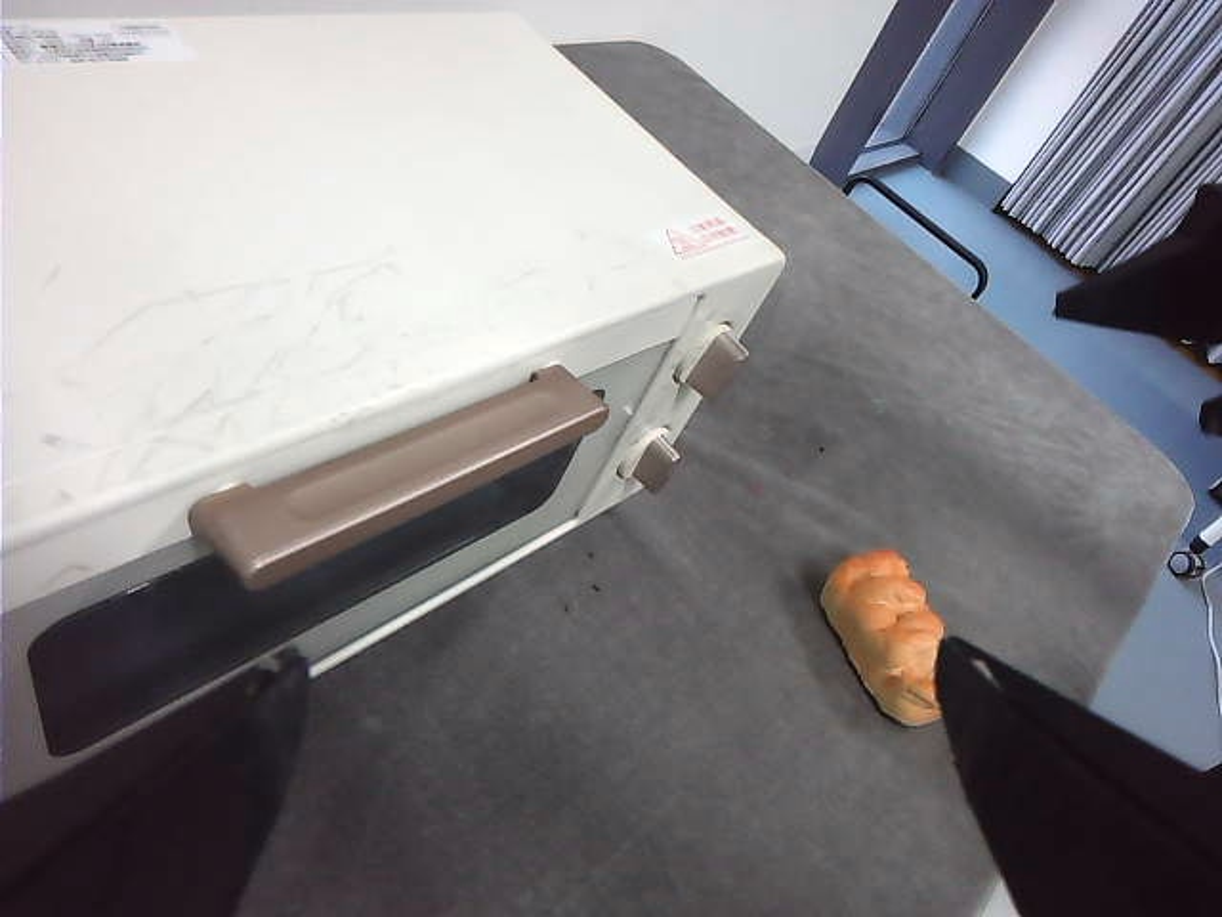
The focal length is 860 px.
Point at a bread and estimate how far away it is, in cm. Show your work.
Location: (884, 621)
Endpoints: (849, 558), (938, 716)
Apparent span = √((938 - 849)² + (716 - 558)²) = 181 px
True span ≈ 10.4 cm
Distance = focal length × true span / apparent span = 860 × 10.4 / 181 = 49.4 cm
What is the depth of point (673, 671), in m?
0.482
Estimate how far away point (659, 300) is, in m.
0.341
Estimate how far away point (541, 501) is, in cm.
42.3
